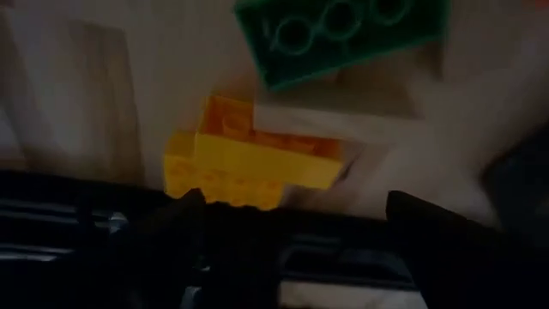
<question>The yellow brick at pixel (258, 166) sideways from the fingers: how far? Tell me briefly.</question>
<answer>Roughly 0.7 inches to the left.</answer>
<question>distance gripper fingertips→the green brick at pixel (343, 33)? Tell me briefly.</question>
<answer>Around 2.5 inches to the green brick at pixel (343, 33).</answer>
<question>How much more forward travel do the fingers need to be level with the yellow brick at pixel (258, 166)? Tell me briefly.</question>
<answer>About 0.7 inches, forward only.</answer>
